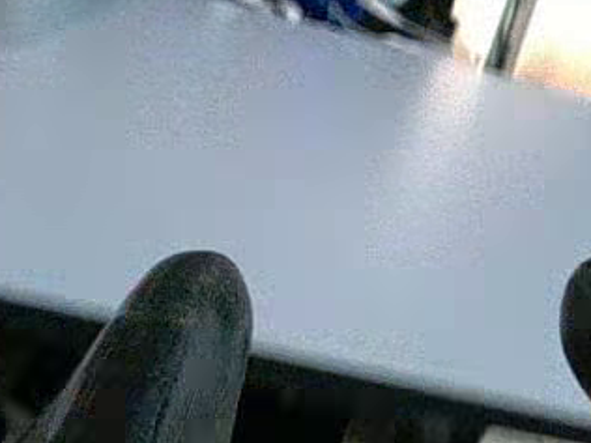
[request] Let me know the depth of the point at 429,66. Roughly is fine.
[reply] around 810 millimetres
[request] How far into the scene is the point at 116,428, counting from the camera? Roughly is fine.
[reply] around 64 millimetres
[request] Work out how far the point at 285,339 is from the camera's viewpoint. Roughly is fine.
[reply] around 253 millimetres
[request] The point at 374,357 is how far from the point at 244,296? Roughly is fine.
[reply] around 158 millimetres
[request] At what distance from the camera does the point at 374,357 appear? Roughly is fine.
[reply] around 254 millimetres
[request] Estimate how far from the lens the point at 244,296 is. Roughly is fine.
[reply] around 105 millimetres
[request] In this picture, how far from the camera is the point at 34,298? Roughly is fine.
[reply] around 243 millimetres
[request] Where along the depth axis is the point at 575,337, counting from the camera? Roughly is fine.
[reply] around 99 millimetres
